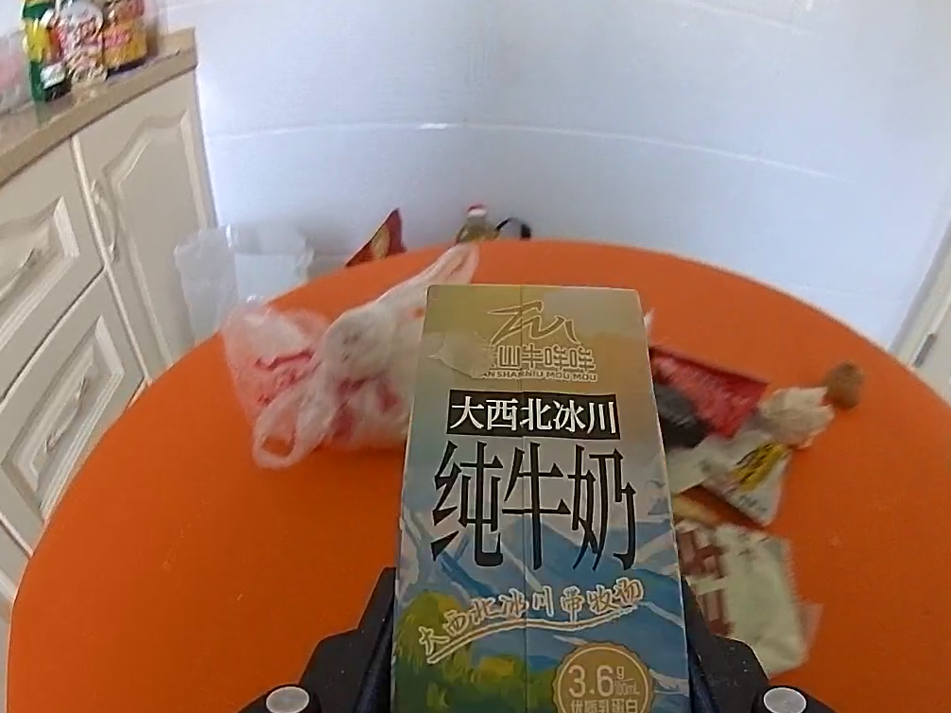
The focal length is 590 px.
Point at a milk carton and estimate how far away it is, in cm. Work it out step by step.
Pixel: (540, 535)
Opposite edges: (395, 590), (682, 590)
Span in pixels = 682 − 395 = 287 px
Physical span ≈ 4.7 cm
Distance from the camera = focal length × physical span / span in pixels = 590 × 4.7 / 287 = 9.7 cm
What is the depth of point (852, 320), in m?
1.02
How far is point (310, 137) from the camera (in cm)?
89.9
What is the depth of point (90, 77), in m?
0.61
